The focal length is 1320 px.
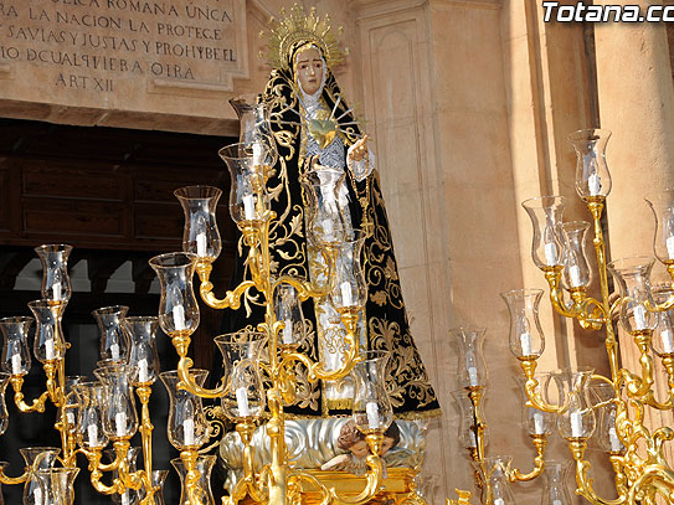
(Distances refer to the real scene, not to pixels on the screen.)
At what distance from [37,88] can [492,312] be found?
2.79 meters

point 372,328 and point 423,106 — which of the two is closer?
point 372,328

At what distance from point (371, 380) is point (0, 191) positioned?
406cm

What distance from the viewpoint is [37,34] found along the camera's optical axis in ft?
23.5

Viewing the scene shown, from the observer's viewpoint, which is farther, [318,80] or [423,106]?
[423,106]

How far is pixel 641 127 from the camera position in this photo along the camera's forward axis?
22.4ft

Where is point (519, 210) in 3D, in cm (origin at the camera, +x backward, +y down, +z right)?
(-763, -24, 105)

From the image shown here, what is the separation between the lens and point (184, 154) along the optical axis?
780 cm

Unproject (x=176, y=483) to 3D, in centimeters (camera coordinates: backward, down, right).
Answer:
(-800, 140, -97)

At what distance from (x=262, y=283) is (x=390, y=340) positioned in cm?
229

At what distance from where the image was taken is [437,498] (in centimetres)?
723

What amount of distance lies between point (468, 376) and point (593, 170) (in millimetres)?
967

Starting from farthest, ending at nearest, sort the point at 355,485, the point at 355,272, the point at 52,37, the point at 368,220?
the point at 52,37 → the point at 368,220 → the point at 355,485 → the point at 355,272

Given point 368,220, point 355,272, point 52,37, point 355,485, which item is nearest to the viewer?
point 355,272

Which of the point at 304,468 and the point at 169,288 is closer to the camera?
the point at 169,288

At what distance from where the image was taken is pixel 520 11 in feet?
25.2

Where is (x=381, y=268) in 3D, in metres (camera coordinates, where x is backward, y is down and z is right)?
(-5.99, 0.07, 0.20)

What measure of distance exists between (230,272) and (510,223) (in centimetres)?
166

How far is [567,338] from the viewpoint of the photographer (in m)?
7.25

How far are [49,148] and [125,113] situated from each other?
0.51 m

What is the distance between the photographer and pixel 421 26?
7.74 metres

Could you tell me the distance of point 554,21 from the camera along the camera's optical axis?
766cm

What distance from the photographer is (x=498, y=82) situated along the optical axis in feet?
25.6
